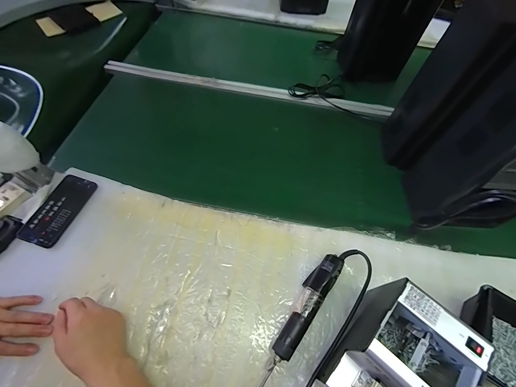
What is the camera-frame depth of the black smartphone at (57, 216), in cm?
52.6
